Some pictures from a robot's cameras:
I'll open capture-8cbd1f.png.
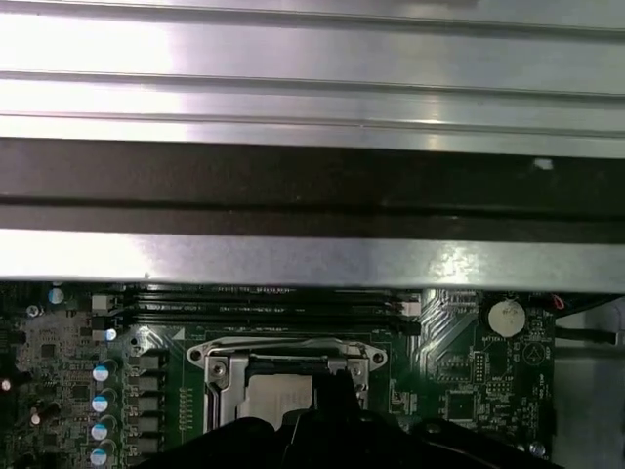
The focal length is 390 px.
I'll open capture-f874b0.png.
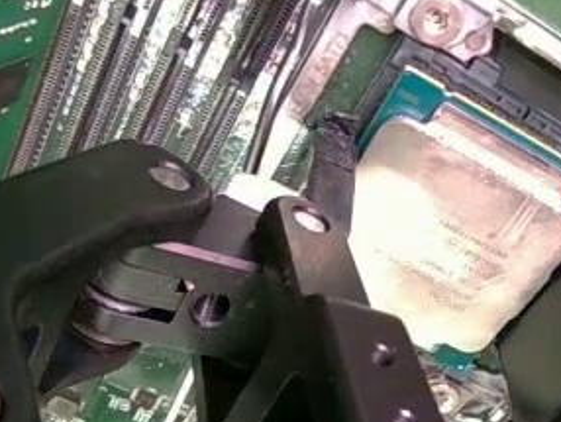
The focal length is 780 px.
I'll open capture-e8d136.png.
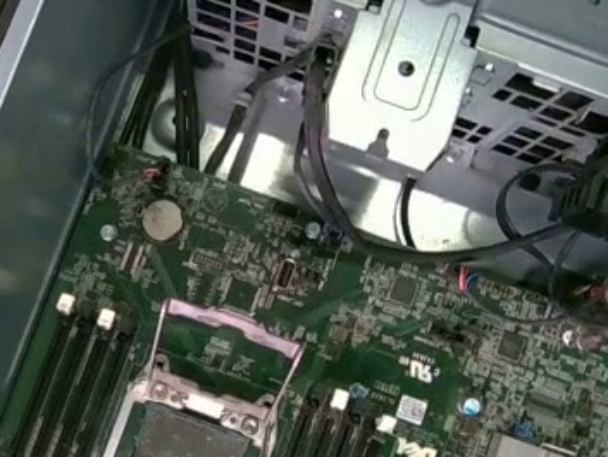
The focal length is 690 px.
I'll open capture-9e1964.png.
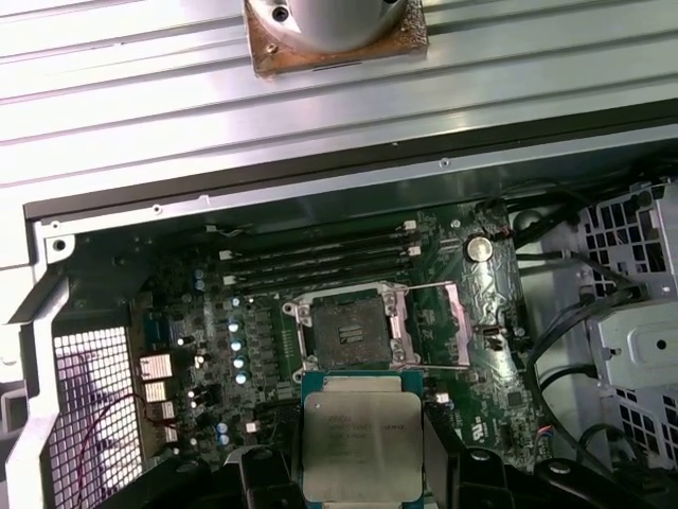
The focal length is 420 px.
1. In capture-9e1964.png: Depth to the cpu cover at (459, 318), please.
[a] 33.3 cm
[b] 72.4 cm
a
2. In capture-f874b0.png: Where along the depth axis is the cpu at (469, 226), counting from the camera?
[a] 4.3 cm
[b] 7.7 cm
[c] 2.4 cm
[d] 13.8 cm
d
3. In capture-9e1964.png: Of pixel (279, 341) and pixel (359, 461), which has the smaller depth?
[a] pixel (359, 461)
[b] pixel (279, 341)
a
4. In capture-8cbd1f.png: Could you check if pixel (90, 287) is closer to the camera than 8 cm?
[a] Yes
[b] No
b
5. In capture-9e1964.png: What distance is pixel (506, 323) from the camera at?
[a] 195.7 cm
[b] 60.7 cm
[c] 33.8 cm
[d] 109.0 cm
c
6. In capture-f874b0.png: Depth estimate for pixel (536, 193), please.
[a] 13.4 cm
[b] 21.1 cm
a
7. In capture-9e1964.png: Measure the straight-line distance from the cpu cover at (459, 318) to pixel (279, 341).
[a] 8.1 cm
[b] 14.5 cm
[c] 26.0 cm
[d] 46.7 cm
b
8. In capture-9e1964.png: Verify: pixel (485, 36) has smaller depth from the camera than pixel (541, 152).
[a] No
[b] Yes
a
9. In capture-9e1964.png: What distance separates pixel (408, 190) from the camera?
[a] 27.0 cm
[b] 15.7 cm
a
